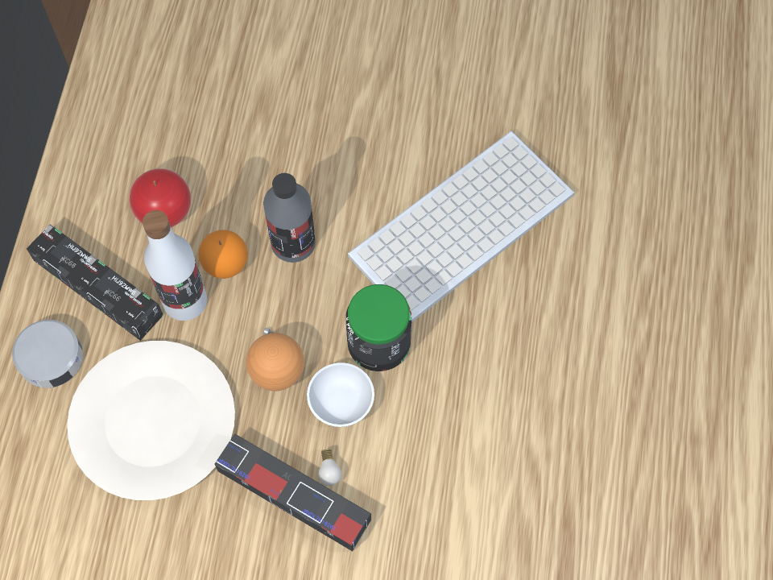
Pixel <634, 345> appears at a camera distance of 1.60 m.
The range from the camera to the bulb seen at <328, 469> is 1.50 m.
In this image, the depth of the jar seen at <378, 327> is roughly 1.50 m.
From the viewpoint of this photo, the box seen at <293, 492> is 1.48 m away.
The distance between the camera and the can seen at <47, 354> comes out to 1.56 m.
